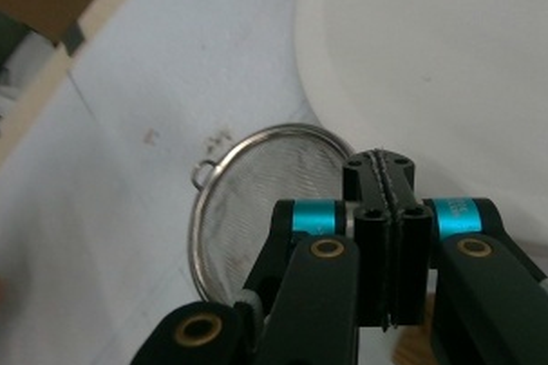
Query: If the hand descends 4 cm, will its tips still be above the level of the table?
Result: no
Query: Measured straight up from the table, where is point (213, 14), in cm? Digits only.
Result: 0.0
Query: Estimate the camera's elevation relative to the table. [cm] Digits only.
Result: 11.6
